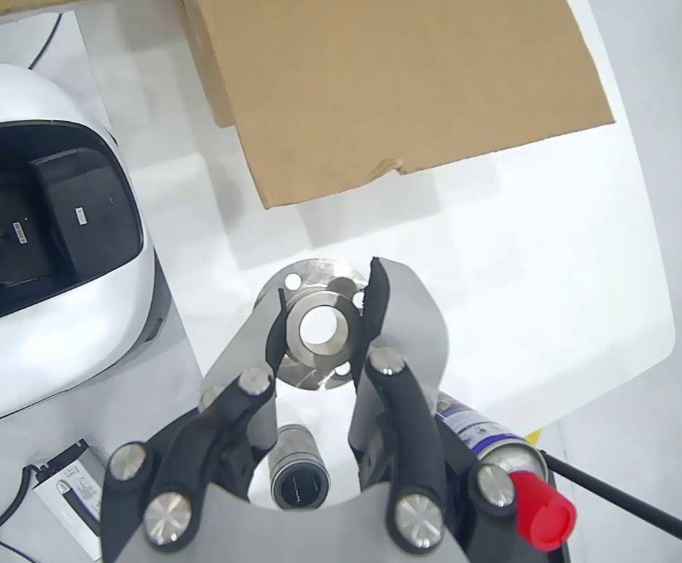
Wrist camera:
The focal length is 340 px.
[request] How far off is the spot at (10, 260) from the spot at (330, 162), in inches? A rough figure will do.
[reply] Looks like 27 in.
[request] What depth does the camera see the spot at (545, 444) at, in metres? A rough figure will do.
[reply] 1.23 m or so.
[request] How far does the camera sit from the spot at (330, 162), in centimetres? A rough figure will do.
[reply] That's 18 cm.
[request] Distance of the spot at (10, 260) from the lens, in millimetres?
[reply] It's about 521 mm away.
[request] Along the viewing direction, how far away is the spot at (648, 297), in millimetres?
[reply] About 467 mm.
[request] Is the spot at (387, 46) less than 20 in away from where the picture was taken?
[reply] yes
